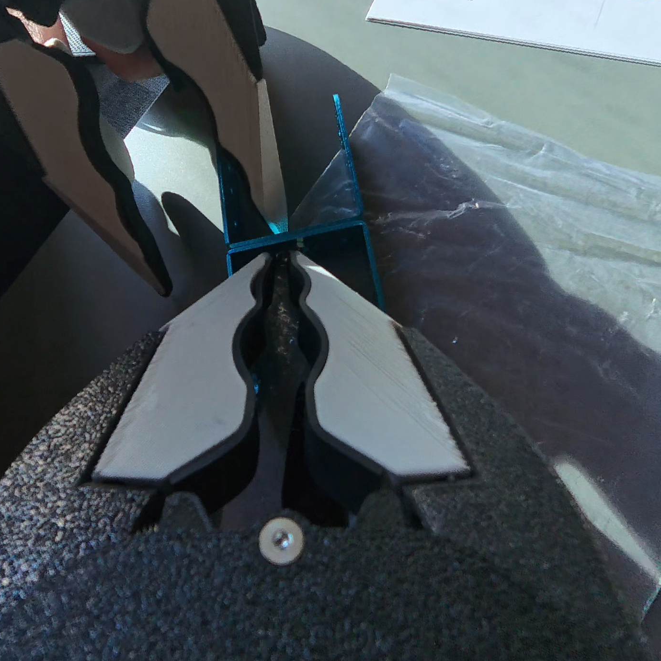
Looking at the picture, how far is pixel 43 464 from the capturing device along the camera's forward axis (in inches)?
2.44

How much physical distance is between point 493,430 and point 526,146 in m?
0.14

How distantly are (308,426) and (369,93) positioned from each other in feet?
0.56

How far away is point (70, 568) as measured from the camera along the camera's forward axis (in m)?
0.05

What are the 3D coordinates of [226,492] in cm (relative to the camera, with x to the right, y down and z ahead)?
(-2.0, 3.0, 7.5)

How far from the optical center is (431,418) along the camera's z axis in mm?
78

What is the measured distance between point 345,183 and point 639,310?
0.12 metres

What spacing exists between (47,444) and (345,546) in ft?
0.17

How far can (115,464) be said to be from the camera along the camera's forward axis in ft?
0.21

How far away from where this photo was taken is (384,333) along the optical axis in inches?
3.79

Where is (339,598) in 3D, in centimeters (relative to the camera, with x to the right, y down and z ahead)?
(0.0, 3.1, 5.0)

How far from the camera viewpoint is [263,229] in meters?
0.17

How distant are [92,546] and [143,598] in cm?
1.3

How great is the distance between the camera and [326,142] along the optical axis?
0.18 meters

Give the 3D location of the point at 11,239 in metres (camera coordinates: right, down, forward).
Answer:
(-0.173, -0.050, 0.186)

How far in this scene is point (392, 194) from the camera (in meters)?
0.17

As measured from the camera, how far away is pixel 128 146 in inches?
7.49
